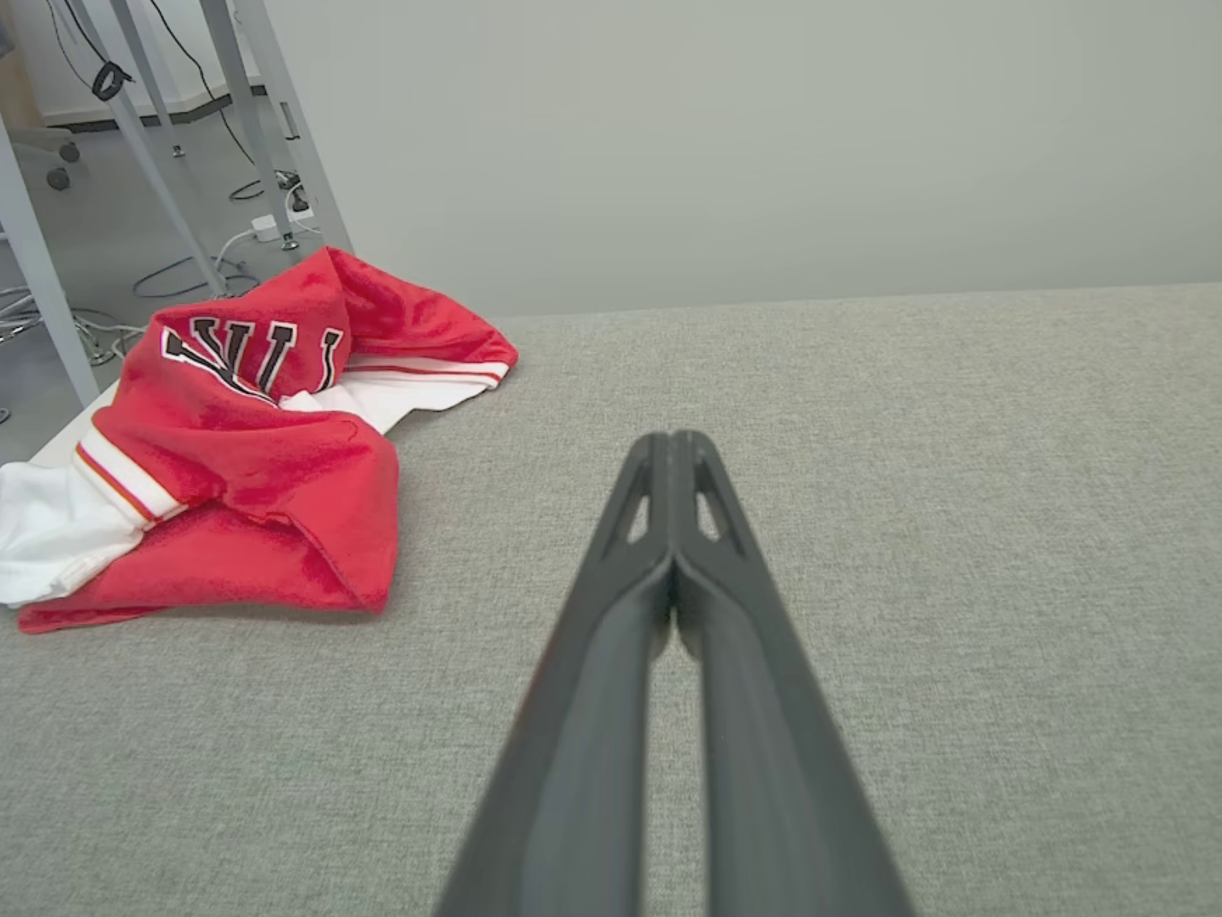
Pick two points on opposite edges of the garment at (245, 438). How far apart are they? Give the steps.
True size: about 20.3 cm
Edges: (152, 611), (346, 253)
Apparent size = sqrt((346 - 152)^2 + (611 - 253)^2) = 407 px
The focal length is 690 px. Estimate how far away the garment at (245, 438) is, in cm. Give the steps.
Distance = focal length * true size / apparent size = 690 * 20.3 / 407 = 34.4 cm
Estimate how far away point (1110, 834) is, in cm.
19.2
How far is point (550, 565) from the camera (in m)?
0.287
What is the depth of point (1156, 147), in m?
0.582
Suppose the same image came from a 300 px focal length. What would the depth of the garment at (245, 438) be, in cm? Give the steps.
Distance = focal length * true size / apparent size = 300 * 20.3 / 407 = 15.0 cm
